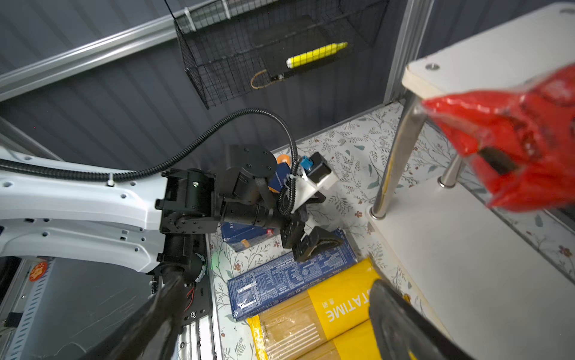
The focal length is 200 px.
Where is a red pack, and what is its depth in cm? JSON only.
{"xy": [510, 131], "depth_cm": 10.7}
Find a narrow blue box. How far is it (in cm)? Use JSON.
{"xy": [282, 278], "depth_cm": 41.0}
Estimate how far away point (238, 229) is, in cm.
45.6
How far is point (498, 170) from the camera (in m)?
0.114
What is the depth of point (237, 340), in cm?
39.6
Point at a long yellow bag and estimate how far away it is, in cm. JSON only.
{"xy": [316, 315], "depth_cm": 36.9}
